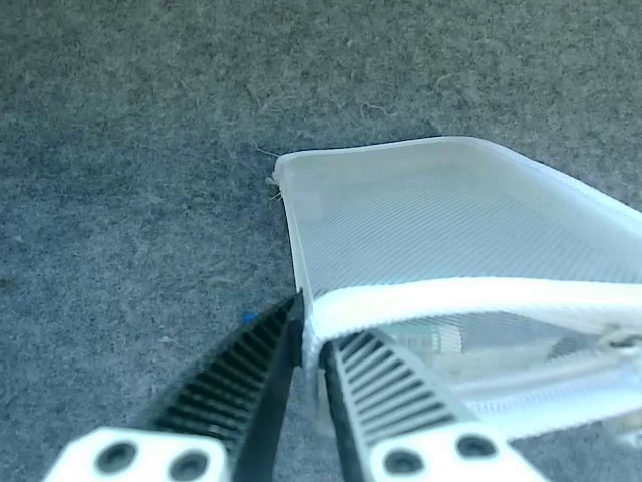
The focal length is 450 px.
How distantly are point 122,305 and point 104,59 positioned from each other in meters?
0.15

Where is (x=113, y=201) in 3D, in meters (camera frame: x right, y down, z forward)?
(-0.120, -0.022, 0.266)

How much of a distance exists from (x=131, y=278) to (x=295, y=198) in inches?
4.17

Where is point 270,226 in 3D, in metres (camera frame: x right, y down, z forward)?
(-0.030, -0.008, 0.270)

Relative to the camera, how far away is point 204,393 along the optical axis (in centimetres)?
9.3

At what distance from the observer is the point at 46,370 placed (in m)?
0.26

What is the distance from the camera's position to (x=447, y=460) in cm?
7.3

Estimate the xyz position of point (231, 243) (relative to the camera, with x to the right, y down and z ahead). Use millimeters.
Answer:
(-52, 3, 268)

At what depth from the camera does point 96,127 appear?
0.880 feet

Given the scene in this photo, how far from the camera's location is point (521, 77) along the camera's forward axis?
0.916ft

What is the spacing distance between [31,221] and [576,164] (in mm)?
325

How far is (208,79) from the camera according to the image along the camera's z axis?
27.2cm

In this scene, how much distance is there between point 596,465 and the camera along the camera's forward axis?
269 mm

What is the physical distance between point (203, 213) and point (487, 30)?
0.21 meters

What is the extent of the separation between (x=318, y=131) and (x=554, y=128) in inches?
5.67

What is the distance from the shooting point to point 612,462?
0.882 feet

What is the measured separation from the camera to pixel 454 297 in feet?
0.37

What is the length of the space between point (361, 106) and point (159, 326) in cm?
17.6
